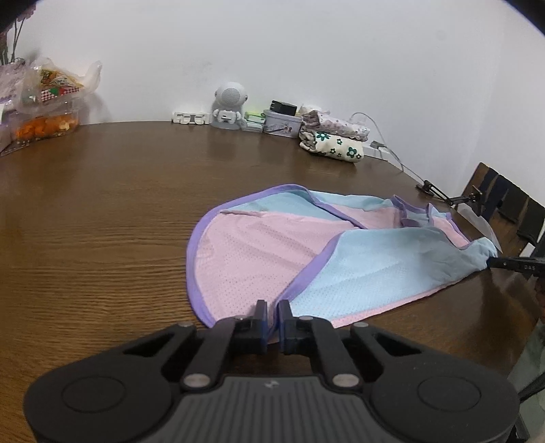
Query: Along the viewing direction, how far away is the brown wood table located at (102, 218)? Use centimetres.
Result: The brown wood table located at (102, 218) sits 21.9 centimetres from the camera.
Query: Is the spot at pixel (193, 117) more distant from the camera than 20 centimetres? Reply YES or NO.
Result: YES
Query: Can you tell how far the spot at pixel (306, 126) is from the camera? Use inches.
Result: The camera sees the spot at pixel (306, 126) at a depth of 23.5 inches.
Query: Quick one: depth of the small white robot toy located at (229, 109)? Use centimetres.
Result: The z-distance from the camera to the small white robot toy located at (229, 109) is 60.9 centimetres.
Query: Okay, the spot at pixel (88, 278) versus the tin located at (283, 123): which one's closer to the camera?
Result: Of the two, the spot at pixel (88, 278) and the tin located at (283, 123), the one nearest the camera is the spot at pixel (88, 278).
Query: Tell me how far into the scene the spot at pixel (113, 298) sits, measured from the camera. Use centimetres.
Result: The spot at pixel (113, 298) appears at a camera distance of 15.4 centimetres.
